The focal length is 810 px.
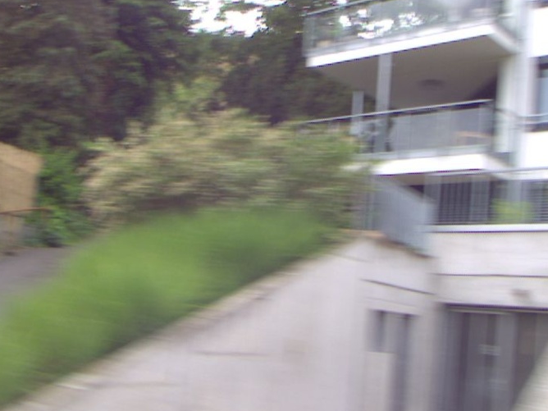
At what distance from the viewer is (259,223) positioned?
403 inches

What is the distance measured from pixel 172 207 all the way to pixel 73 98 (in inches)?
410

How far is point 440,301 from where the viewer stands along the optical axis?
1394 centimetres

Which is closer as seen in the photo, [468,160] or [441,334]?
[441,334]

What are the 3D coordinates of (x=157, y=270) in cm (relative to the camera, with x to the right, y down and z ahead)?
(-115, 61, 791)

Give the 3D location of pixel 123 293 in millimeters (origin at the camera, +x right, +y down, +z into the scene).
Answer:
(-1400, 784, 7412)

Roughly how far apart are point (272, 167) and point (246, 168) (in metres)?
0.43

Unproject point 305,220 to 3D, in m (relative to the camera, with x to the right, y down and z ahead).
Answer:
(0.41, 0.20, 10.76)

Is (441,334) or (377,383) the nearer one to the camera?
(377,383)

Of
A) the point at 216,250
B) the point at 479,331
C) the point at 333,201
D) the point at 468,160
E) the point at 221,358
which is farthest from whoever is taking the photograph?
the point at 468,160

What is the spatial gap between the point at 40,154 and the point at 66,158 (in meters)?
1.71

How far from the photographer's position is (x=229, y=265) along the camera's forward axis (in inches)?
370

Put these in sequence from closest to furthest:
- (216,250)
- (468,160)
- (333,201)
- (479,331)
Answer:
(216,250) < (333,201) < (479,331) < (468,160)

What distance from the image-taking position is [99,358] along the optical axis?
7.05 meters

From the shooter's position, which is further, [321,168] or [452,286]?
[452,286]

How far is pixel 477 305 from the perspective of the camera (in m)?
13.5

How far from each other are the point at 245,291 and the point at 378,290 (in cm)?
309

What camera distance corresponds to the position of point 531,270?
13.0 m

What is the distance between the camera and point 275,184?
1192 centimetres

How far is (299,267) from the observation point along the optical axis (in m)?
10.0

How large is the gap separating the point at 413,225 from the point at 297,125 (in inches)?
139

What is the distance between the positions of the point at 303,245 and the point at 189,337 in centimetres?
294

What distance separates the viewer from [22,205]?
19261 mm
